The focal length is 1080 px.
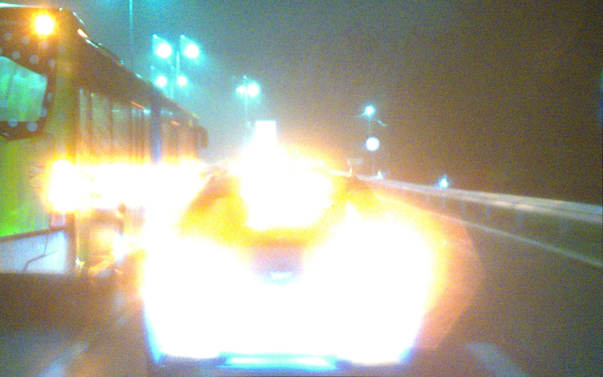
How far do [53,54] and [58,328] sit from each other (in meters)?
2.64

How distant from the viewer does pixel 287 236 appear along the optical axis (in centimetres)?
638

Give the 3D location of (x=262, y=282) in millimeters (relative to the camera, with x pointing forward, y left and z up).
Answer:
(6241, 217, -564)

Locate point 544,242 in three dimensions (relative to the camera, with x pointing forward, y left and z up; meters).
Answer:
(21.27, -4.84, -1.14)

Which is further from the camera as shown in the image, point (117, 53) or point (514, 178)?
point (514, 178)

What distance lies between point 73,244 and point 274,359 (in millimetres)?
4912

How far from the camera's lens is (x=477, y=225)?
94.4ft

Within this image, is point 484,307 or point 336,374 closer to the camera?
point 336,374

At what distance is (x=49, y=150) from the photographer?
10.5 m

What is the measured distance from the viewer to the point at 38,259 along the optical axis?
1050cm

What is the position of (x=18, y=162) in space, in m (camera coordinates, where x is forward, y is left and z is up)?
(10.49, 2.74, 0.21)

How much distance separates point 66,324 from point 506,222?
70.0 ft

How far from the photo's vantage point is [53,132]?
10.5 m

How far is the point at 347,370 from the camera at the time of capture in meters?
6.18

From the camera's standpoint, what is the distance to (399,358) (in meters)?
6.32

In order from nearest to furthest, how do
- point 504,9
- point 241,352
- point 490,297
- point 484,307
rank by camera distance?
point 241,352, point 484,307, point 490,297, point 504,9

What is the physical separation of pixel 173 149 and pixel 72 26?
8.21 m

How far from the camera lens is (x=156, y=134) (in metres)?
17.6

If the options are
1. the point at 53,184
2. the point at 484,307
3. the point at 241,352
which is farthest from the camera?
the point at 484,307

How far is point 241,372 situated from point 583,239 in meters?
16.6

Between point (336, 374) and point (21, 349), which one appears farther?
point (21, 349)

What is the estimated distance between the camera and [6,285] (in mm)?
10460

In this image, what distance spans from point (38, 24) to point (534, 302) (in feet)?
20.5
